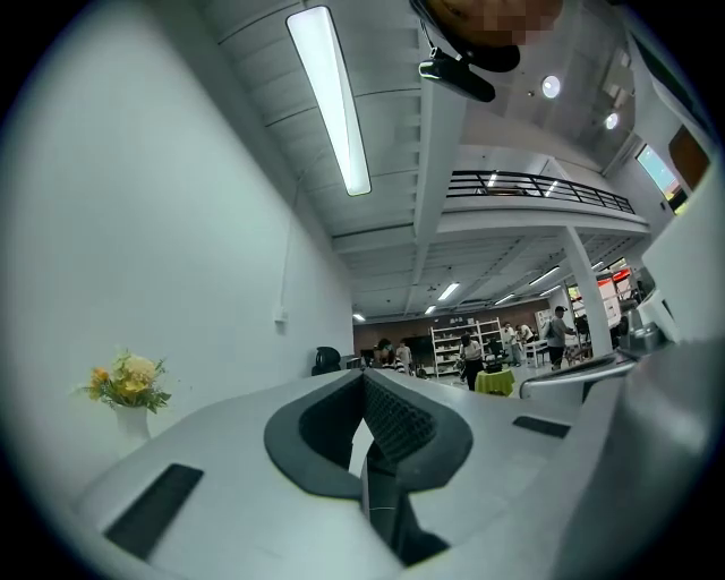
<question>If I'm looking through this camera, how far away is pixel (424, 249) in centimetres? Roughly is fine. Say it as you would aloud.</question>
<answer>Two hundred thirty-seven centimetres.</answer>
<question>Relative to the camera, is pixel (331, 288) nearer than pixel (432, 254)? Return a boolean.</question>
<answer>True</answer>
<question>What is the true 3D distance from pixel (442, 232) to pixel (424, 249) in centimetres? Roughly is fine. Say it as you would aloud.</question>
<answer>Forty-five centimetres.</answer>
<question>Which lies at a shorter distance from the camera: pixel (475, 418) or pixel (360, 154)?</question>
<answer>Pixel (475, 418).</answer>
<question>How far are pixel (377, 147) and pixel (432, 254) from each other in centimetres? Roughly is fine. Say it as you would aloud.</question>
<answer>Two hundred ten centimetres.</answer>
<question>Order pixel (442, 232) and pixel (377, 147) by distance to the camera: which is closest?</question>
<answer>Pixel (377, 147).</answer>
